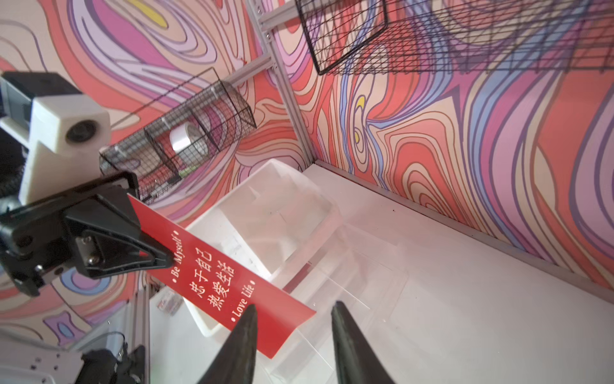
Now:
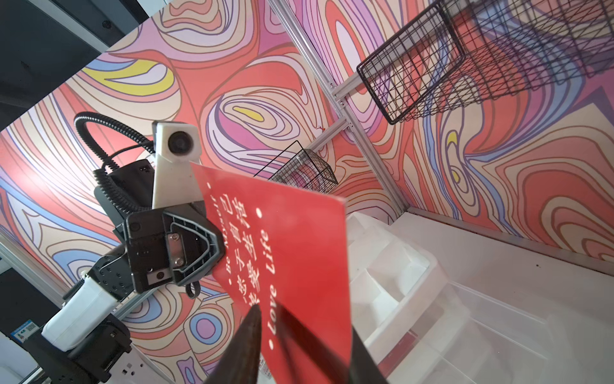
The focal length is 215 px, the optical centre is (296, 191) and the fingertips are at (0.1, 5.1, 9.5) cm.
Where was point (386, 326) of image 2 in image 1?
[291, 260]
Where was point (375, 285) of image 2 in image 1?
[284, 226]
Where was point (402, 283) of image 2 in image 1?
[305, 224]
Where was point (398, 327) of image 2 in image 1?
[300, 260]
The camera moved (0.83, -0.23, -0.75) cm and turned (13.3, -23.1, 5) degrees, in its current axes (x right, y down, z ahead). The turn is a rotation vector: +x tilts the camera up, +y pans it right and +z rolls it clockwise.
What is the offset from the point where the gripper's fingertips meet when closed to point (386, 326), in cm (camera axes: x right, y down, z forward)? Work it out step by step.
Same point in image 1: (291, 260)
Lens distortion: small, but non-square pixels can throw off triangulation
Estimated depth: about 24.6 cm
Right of the camera: about 10.4 cm
Down from the camera: about 14.4 cm
From the fingertips = (right, down, depth) - fingertips = (10.4, 14.4, 24.6) - (0.1, 5.1, 9.5) = (10.3, 9.3, 15.1) cm
Between the fingers? no
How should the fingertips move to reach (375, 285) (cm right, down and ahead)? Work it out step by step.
Same point in image 1: (284, 226)
Lens distortion: small
Corrected for the turn = (284, 226) rotated by (-13.3, 23.1, -5) degrees = (383, 282)
Shift in x = 383 - 375 = 8 px, too small to triangulate
Estimated depth: about 30.2 cm
Right of the camera: about 11.1 cm
Down from the camera: about 12.3 cm
From the fingertips = (right, down, depth) - fingertips = (11.1, 12.3, 30.2) - (0.1, 5.1, 9.5) = (11.0, 7.2, 20.7) cm
Between the fingers? no
